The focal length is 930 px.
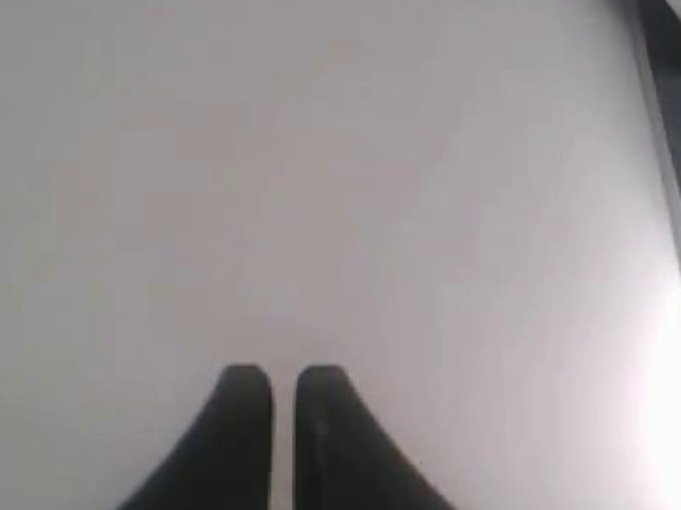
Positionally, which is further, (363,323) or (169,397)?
(363,323)

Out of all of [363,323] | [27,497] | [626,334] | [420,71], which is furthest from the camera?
[626,334]

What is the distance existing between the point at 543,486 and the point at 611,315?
646mm

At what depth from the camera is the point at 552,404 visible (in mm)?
1653

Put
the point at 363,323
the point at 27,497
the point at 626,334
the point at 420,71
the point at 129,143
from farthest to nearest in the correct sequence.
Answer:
the point at 626,334 → the point at 420,71 → the point at 363,323 → the point at 129,143 → the point at 27,497

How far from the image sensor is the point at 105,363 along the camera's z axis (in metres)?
0.86

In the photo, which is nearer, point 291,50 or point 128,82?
point 128,82

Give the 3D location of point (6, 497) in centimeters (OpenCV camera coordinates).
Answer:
(-26.4, 19.1, 73.9)

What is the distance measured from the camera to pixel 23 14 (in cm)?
90.8

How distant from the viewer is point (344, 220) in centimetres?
128.4

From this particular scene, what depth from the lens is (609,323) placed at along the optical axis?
80.08 inches

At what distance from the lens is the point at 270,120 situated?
1210mm

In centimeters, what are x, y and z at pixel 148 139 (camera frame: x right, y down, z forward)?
(-20.9, -12.6, 100.3)

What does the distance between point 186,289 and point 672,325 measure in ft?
5.79

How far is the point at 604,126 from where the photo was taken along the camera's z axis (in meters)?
2.55

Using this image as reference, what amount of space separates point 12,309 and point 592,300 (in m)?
1.46

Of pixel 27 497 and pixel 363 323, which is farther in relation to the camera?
pixel 363 323

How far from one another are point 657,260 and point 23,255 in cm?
204.1

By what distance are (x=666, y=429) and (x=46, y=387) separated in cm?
164.6

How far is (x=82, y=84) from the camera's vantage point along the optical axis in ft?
3.10

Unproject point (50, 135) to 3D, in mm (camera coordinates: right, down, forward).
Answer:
(-281, -115, 887)

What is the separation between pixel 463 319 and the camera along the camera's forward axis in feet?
4.86

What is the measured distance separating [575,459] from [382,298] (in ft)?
1.89
